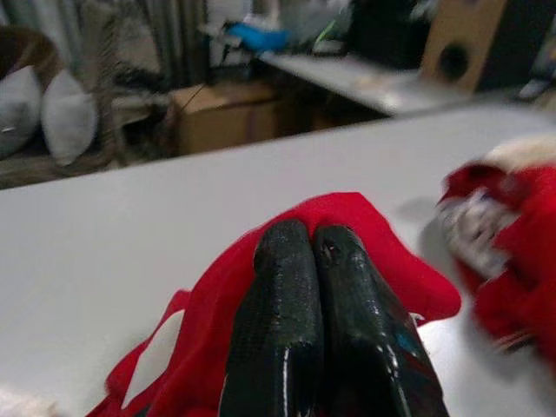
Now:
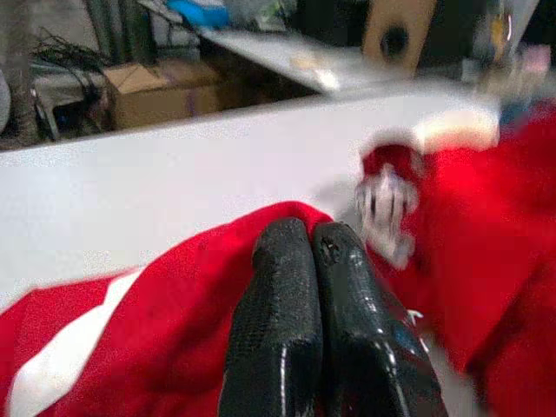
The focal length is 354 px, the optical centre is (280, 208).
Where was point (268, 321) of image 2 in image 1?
on the gripper
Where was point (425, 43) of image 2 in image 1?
[486, 63]
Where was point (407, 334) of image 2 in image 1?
on the gripper
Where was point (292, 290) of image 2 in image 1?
on the gripper
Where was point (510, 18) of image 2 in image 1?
out of view
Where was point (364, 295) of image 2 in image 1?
on the gripper
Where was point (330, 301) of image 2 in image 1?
on the gripper
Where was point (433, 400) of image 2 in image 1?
on the gripper
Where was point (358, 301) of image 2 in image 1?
on the gripper
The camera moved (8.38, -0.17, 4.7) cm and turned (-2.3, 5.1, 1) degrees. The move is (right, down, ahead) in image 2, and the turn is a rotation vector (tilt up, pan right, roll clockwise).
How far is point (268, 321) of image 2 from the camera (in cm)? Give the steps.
In image 1: it moves with the camera, so can't triangulate
Estimated depth ≈ 5.7 cm
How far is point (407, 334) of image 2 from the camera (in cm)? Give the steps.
In image 1: it moves with the camera, so can't triangulate
Estimated depth ≈ 5.8 cm
